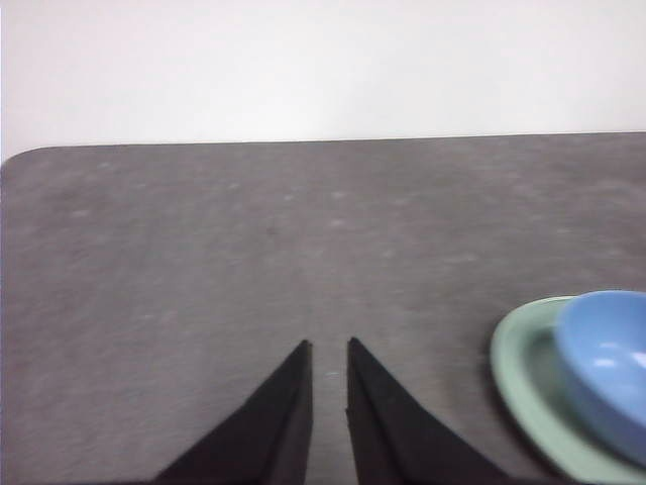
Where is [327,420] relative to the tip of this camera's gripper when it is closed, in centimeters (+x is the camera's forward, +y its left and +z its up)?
(18.3, 0.3, -8.9)

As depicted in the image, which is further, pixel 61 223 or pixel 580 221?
pixel 580 221

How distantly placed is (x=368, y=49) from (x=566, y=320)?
1.690 ft

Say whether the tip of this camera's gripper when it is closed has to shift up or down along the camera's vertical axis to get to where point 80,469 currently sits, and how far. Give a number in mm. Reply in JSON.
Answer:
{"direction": "down", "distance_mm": 104}

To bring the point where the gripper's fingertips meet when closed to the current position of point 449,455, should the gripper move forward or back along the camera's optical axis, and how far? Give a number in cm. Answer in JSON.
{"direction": "back", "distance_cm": 5.2}

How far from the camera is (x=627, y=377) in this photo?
1.147 ft

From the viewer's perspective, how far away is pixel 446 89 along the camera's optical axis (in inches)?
29.75

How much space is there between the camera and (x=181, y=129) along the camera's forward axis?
2.300ft

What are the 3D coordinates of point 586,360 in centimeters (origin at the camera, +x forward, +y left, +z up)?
(35.3, -19.6, -9.0)

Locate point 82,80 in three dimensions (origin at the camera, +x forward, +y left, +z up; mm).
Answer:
(637, 344, 225)

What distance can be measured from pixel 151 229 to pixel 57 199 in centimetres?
14.2

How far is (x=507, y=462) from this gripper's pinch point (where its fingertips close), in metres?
0.22

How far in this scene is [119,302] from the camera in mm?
397

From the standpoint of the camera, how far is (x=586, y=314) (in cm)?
34.8

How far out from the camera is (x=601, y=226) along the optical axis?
0.55 m

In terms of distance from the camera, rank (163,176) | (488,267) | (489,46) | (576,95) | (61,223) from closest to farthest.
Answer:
(488,267), (61,223), (163,176), (489,46), (576,95)

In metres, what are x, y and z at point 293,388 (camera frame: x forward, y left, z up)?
(0.094, 0.008, -0.030)

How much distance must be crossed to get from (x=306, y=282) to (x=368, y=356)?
1.065 ft

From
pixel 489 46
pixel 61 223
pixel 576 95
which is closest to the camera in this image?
pixel 61 223

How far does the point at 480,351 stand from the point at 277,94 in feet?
1.65

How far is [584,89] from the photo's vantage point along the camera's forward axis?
806 millimetres

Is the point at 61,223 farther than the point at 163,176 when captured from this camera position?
No

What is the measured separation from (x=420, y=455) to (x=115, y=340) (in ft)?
1.13

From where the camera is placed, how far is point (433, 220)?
0.55 metres

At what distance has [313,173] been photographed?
643 millimetres

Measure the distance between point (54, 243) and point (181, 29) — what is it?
1.121 feet

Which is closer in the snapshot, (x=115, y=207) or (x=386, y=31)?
(x=115, y=207)
